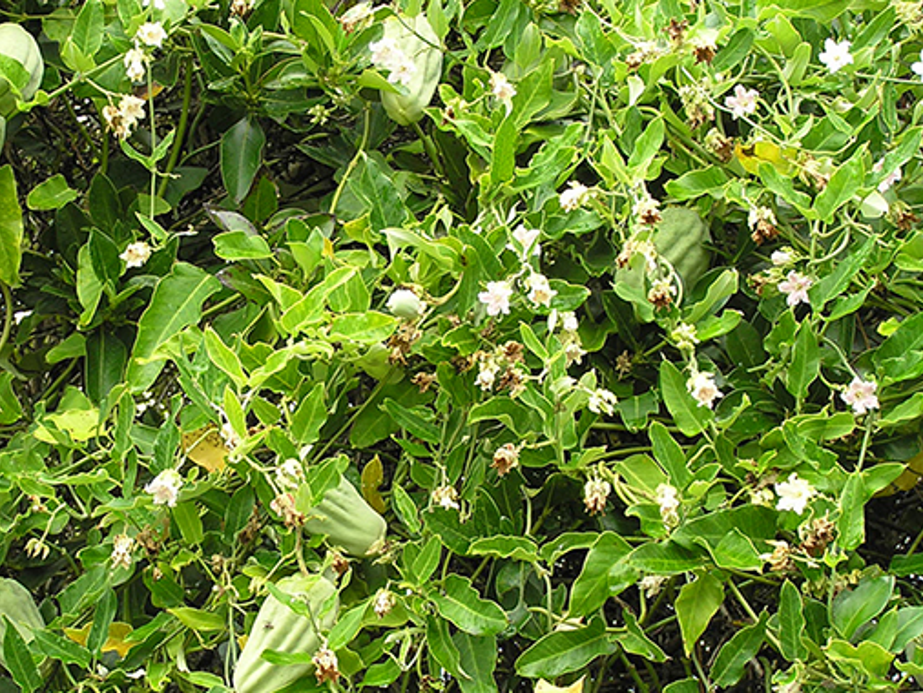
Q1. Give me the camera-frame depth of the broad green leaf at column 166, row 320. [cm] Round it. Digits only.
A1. 134

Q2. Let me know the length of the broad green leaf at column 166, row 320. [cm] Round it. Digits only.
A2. 9

